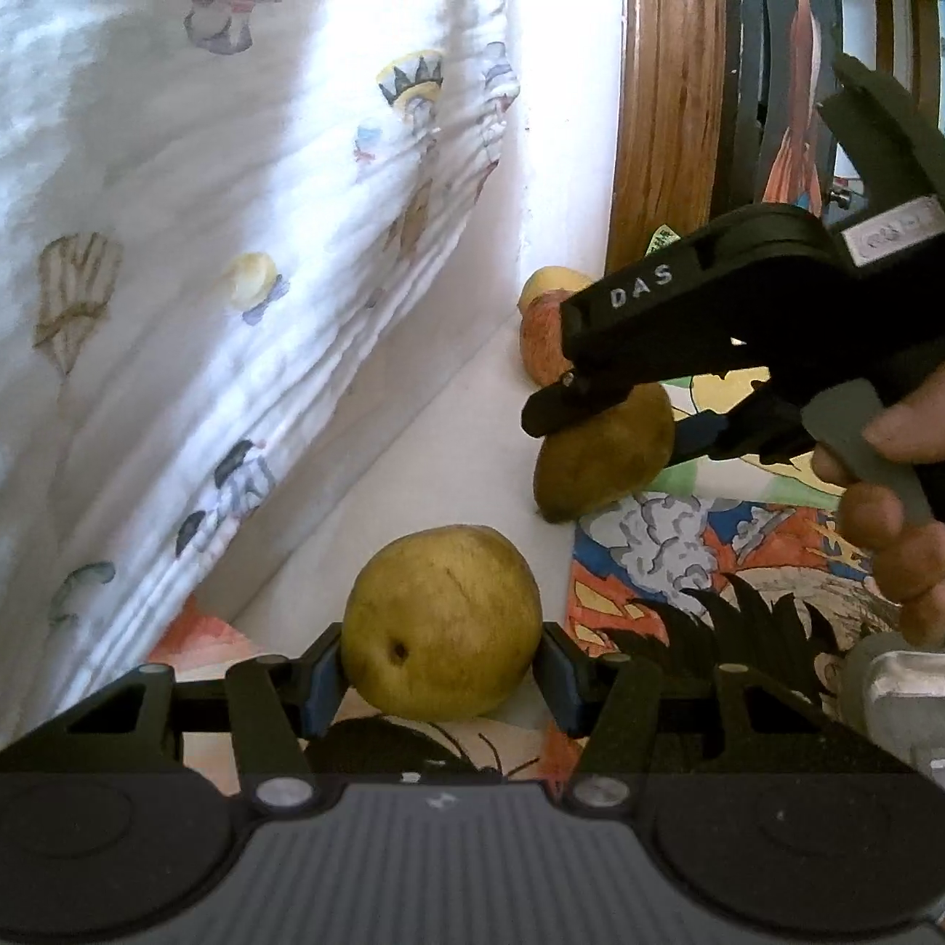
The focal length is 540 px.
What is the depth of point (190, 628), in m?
0.151
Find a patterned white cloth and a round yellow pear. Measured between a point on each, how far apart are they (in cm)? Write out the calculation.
Patterned white cloth: at (141, 231), depth ~ 8.6 cm
Round yellow pear: at (444, 615), depth ~ 11.8 cm
Difference in the image plane ~ 10.0 cm
Depth difference = 11.8 - 8.6 = 3.2 cm
Straight-line distance = sqrt(difference in the image plane**2 + depth difference**2) = sqrt(10.0**2 + 3.2**2) = 10.5 cm
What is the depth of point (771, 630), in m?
0.182
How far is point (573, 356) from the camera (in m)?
0.156
